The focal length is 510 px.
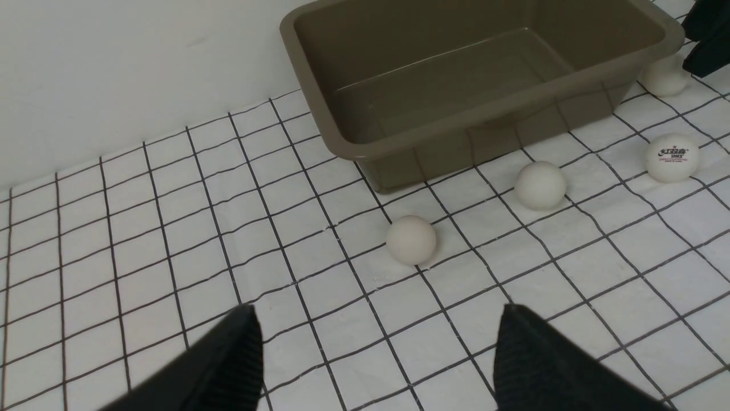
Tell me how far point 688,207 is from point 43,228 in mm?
584

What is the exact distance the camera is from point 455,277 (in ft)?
1.347

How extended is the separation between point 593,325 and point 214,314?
0.290 meters

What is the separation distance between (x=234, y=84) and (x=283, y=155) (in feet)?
0.343

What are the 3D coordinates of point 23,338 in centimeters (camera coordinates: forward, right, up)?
(42.9, -28.6, -10.5)

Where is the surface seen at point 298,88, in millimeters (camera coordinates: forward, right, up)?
(588, -78, 141)

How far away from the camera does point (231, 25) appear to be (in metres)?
0.508

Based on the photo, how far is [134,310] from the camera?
0.433m

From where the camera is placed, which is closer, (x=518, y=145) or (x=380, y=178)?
(x=380, y=178)

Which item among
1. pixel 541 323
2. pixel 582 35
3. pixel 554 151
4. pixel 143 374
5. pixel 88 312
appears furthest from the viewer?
pixel 582 35

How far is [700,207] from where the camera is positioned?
42.0cm

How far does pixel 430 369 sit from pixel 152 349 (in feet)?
0.716

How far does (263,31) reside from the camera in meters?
0.526

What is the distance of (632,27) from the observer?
0.462 m

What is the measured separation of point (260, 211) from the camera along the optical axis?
0.481 metres

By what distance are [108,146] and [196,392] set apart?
21.54 inches

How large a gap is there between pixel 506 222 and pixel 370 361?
16.5 cm

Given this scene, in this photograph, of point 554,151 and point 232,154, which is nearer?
point 554,151

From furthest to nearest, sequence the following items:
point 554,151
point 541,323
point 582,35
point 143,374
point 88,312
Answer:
point 582,35
point 554,151
point 88,312
point 143,374
point 541,323

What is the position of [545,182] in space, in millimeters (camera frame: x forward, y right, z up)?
(420, 145, 24)

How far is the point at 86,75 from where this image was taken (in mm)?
494

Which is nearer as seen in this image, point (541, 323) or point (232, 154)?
point (541, 323)

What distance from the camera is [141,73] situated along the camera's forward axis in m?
0.513
